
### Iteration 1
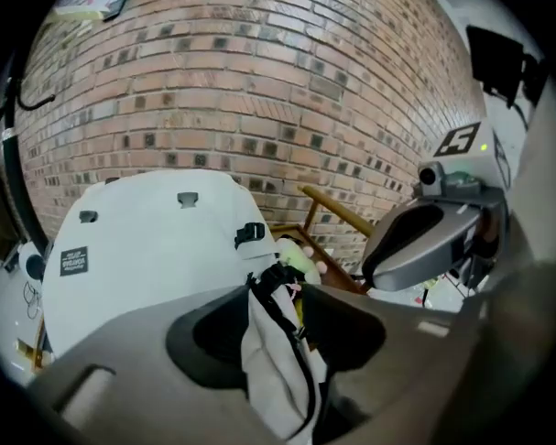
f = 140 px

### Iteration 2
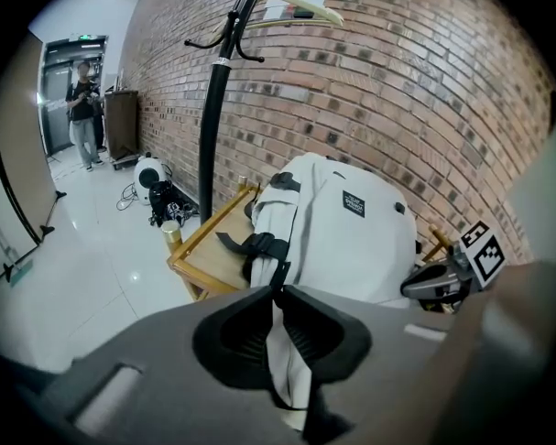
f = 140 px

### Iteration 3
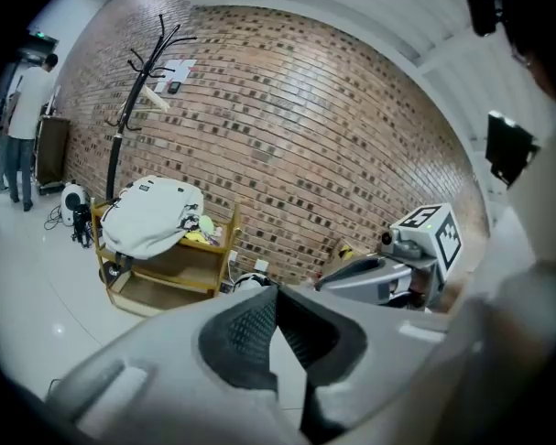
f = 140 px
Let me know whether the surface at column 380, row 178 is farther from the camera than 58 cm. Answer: yes
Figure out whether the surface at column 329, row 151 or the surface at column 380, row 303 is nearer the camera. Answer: The surface at column 380, row 303 is in front.
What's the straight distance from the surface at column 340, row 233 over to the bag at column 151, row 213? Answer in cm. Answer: Somewhere around 109.7 cm.
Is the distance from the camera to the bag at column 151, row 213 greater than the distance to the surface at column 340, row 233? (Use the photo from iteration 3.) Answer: no
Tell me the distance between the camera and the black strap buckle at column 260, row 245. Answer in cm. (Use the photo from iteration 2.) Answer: The camera is 15.6 cm from the black strap buckle at column 260, row 245.
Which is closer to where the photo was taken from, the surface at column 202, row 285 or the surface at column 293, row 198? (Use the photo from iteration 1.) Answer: The surface at column 202, row 285 is closest.
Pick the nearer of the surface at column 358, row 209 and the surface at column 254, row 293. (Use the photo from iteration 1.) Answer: It looks like the surface at column 254, row 293 is nearer.
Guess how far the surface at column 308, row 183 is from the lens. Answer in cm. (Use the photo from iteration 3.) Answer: Its depth is about 85.3 cm.
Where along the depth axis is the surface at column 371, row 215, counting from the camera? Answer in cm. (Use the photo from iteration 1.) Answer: 67.4 cm, roughly.
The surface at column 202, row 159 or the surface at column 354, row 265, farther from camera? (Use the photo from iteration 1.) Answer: The surface at column 354, row 265 is farther.
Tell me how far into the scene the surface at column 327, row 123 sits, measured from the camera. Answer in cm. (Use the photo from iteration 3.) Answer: The depth is 73.9 cm.
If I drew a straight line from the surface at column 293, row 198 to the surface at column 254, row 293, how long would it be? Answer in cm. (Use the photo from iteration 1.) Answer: I'd say 40.3 cm.
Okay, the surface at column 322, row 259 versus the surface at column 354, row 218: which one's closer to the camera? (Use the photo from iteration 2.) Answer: The surface at column 322, row 259 is closer to the camera.
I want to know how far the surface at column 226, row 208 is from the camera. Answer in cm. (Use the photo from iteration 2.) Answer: About 27.0 cm from the camera.
